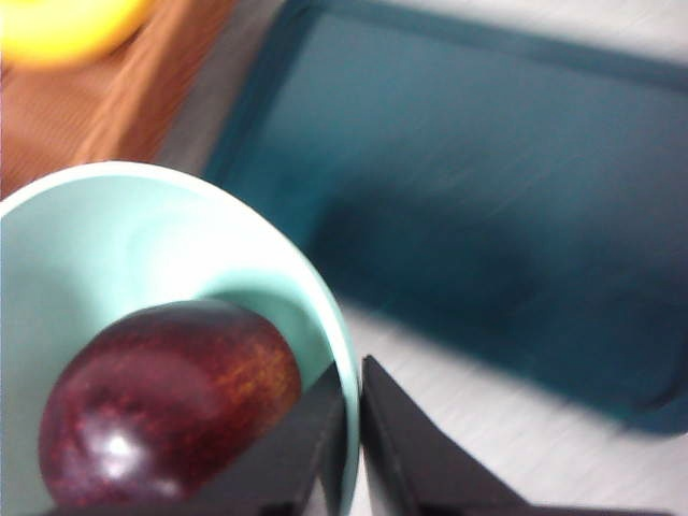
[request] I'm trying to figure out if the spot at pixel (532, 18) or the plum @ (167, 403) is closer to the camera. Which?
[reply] the plum @ (167, 403)
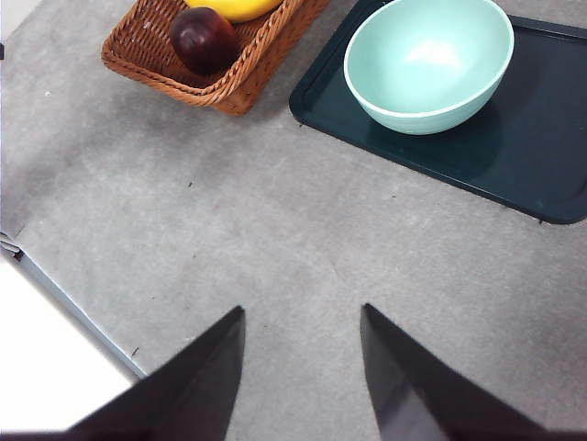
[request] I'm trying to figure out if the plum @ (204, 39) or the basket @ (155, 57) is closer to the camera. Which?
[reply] the plum
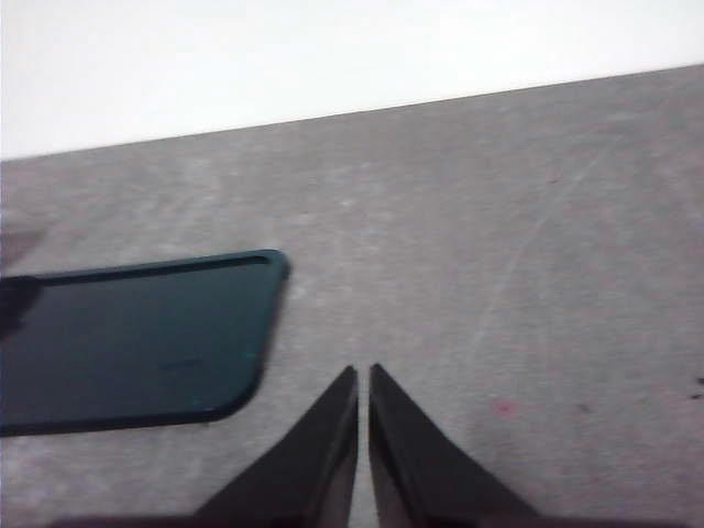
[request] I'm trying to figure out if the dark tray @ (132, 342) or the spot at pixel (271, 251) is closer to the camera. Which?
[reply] the dark tray @ (132, 342)
